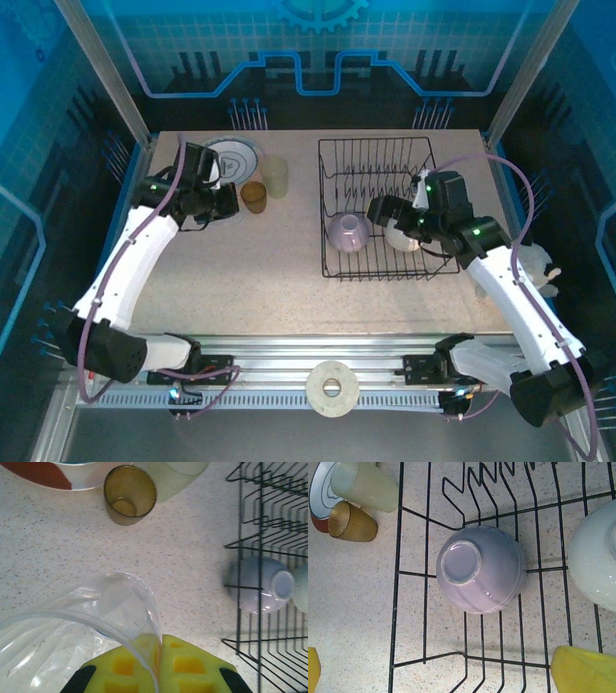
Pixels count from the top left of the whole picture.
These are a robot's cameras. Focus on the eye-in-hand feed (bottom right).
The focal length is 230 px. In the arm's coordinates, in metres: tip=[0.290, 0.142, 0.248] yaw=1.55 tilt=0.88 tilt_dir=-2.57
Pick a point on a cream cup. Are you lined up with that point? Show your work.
Cream cup: at (597, 559)
Spot straight below the gripper: (542, 637)
Error right in the image ≈ 0.065 m
Error up in the image ≈ 0.068 m
Image right, in the arm's axes = (cos(yaw), sin(yaw)) = (cos(1.55), sin(1.55)) = (0.021, 1.000)
Image up, in the arm's axes = (-sin(yaw), cos(yaw)) = (-1.000, 0.021)
Move = error right × image right + error up × image up = 0.065 × (0.021, 1.000) + 0.068 × (-1.000, 0.021) = (-0.067, 0.066) m
Goal = tip + move = (0.290, 0.142) + (-0.067, 0.066) = (0.223, 0.208) m
Length of the move = √((-0.067)² + 0.066²) = 0.094 m
Lined up (within 0.02 m)? 0.094 ≥ 0.02, so no
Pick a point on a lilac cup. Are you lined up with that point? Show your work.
Lilac cup: at (481, 567)
Spot straight below the gripper: (542, 637)
Error right in the image ≈ -0.038 m
Error up in the image ≈ 0.075 m
Image right, in the arm's axes = (cos(yaw), sin(yaw)) = (cos(1.55), sin(1.55)) = (0.021, 1.000)
Image up, in the arm's axes = (-sin(yaw), cos(yaw)) = (-1.000, 0.021)
Move = error right × image right + error up × image up = -0.038 × (0.021, 1.000) + 0.075 × (-1.000, 0.021) = (-0.076, -0.036) m
Goal = tip + move = (0.290, 0.142) + (-0.076, -0.036) = (0.214, 0.106) m
Length of the move = √((-0.076)² + (-0.036)²) = 0.084 m
Lined up (within 0.02 m)? 0.084 ≥ 0.02, so no
